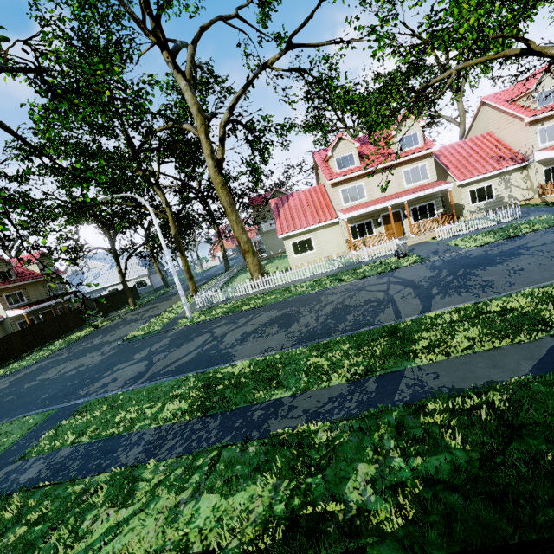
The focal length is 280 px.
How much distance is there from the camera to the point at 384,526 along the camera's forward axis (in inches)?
132

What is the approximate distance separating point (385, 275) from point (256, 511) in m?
13.2

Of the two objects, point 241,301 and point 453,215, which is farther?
point 453,215

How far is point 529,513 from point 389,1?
14.4 meters

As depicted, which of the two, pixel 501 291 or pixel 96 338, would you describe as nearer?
pixel 501 291

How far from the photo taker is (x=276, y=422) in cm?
601

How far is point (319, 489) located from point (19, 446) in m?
9.79

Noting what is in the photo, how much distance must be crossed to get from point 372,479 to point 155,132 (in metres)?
26.9

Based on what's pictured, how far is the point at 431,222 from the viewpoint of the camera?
22406 millimetres

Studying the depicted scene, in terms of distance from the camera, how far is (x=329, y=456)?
474 cm

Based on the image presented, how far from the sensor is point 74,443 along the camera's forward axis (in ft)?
25.1

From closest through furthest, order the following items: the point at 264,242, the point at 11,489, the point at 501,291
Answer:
the point at 11,489, the point at 501,291, the point at 264,242

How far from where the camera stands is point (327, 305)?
13.1 m

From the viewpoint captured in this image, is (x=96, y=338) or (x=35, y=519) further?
(x=96, y=338)

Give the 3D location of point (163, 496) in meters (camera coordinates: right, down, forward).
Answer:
(-2.03, 3.91, 4.93)

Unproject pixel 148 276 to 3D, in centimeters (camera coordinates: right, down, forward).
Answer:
(-2084, -7, 4491)

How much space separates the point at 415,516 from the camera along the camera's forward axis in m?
3.44

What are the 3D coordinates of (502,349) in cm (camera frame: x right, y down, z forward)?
(503, 161, 618)

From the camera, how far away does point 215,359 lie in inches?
422

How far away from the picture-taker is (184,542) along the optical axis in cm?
399

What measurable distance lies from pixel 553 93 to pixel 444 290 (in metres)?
21.8

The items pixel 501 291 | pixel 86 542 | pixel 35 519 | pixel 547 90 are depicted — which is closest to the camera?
pixel 86 542

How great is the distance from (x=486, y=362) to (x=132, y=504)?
745 centimetres
